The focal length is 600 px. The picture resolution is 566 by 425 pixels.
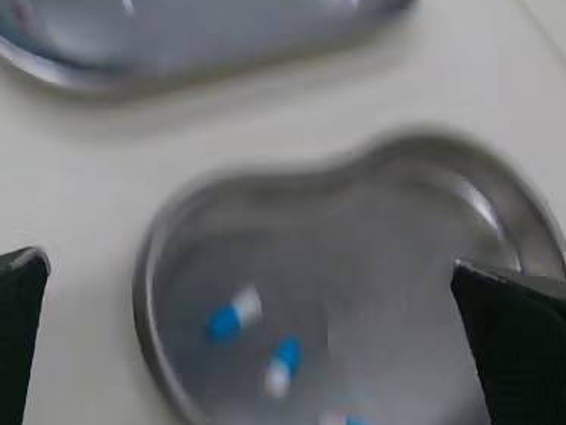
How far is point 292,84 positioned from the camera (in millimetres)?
264

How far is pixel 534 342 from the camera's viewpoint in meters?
0.08

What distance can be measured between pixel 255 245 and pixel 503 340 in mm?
139

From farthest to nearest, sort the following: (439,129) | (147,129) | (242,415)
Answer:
(439,129), (147,129), (242,415)

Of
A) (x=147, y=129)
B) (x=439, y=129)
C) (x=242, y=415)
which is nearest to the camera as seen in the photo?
(x=242, y=415)

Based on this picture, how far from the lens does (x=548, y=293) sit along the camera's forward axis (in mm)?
83

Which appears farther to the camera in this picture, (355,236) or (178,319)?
(355,236)

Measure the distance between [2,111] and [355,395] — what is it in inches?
6.48

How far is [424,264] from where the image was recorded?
24.9 cm

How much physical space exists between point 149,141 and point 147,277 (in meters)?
0.07

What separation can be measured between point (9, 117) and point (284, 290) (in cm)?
11.9

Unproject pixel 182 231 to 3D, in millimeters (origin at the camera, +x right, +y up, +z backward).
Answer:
(-35, -7, -204)

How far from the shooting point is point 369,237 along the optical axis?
0.24 m

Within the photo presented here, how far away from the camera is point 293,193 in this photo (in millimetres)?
230

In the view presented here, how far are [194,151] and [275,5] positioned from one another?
91 mm

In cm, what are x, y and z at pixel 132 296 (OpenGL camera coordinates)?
(-5.1, -2.9, -19.6)

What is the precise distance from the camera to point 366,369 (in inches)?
8.71

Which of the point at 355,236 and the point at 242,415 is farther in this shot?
the point at 355,236

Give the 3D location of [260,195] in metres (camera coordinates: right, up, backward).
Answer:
(-0.009, 0.006, -0.221)

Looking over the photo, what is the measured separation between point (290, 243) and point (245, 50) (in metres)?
0.08

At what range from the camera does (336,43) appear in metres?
0.28

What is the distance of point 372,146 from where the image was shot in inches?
9.67

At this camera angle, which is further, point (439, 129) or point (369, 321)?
point (439, 129)
